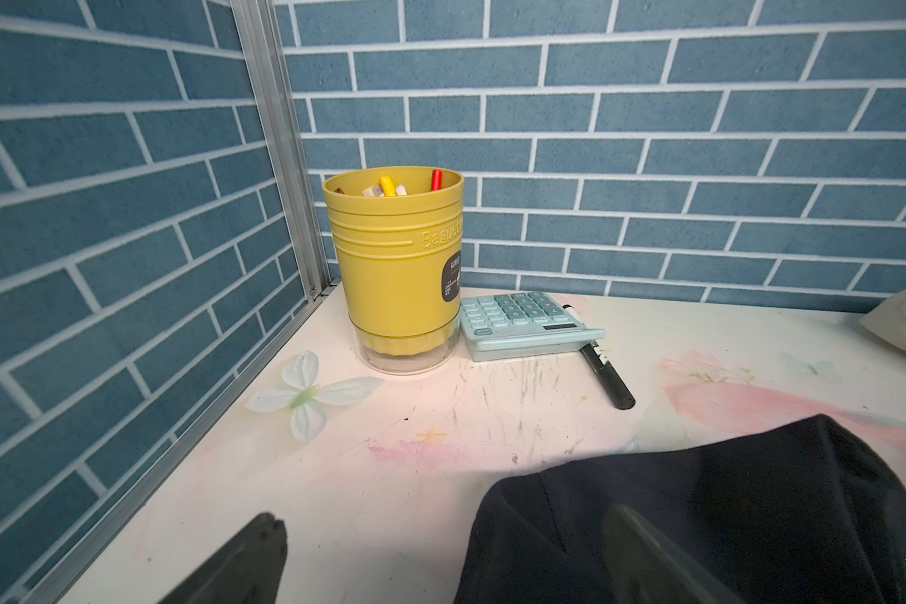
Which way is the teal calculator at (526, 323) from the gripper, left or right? right
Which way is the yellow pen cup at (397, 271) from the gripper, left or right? left
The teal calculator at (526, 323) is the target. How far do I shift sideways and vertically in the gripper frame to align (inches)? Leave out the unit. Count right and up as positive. 3.3, -2.6
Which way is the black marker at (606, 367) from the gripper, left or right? right
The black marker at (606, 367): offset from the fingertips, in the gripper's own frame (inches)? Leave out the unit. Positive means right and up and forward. 5.8, -3.2, 7.5
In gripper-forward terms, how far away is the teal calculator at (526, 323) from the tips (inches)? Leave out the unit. 9.4
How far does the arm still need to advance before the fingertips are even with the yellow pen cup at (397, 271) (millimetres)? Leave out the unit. 191
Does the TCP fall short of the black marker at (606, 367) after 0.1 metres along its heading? Yes.
